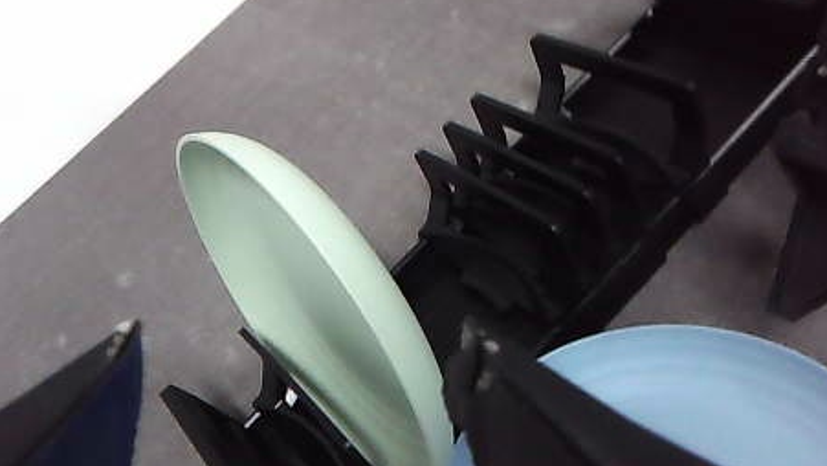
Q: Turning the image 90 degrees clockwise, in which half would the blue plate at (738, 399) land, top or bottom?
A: bottom
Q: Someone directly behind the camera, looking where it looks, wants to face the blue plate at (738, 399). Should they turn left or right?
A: right
